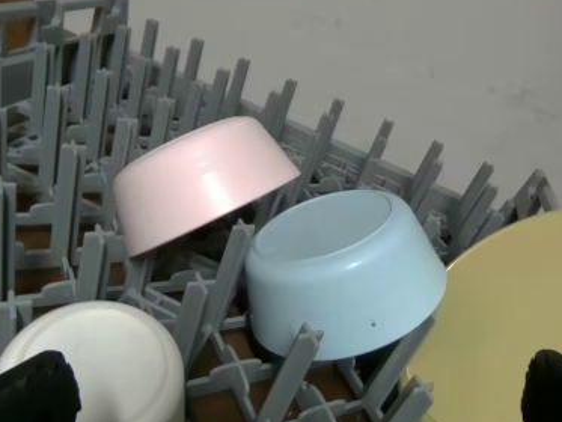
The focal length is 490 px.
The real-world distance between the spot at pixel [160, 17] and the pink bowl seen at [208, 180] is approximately 44.8 centimetres.
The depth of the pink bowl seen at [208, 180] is 25.8 centimetres.
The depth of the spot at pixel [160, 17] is 62.4 centimetres.
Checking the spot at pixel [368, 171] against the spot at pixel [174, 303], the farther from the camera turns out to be the spot at pixel [368, 171].
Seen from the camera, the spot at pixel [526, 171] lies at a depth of 56.5 centimetres.
